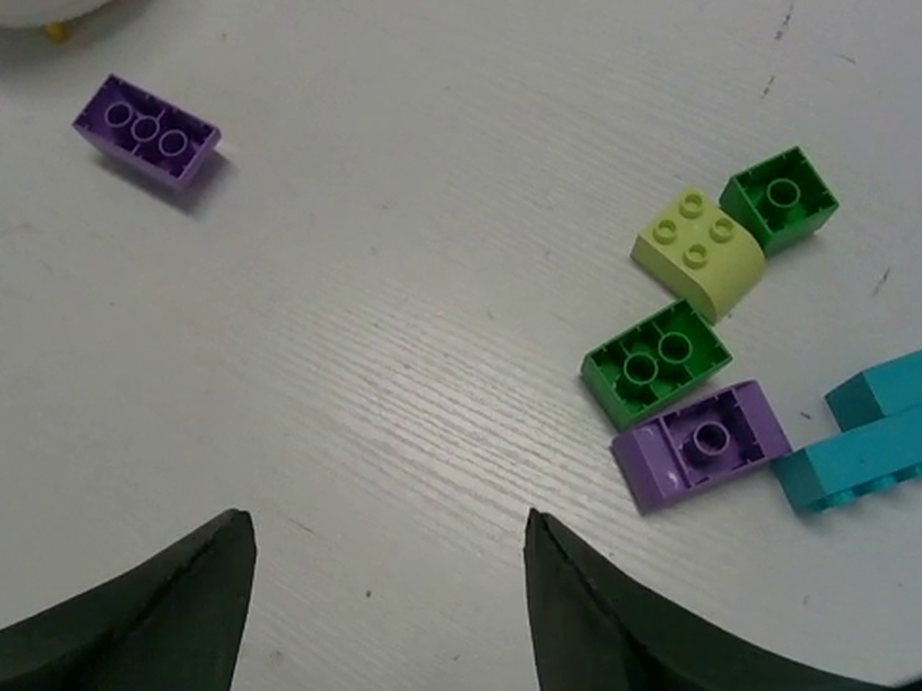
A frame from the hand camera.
Suppose a toy car drives from the dark green brick located at (780,198) straight to the photo's left side. Does it have to cross the middle of the photo? Answer: Yes
Which vertical edge of the picture, right or left, is furthest from the dark green brick located at (780,198)? Answer: Left
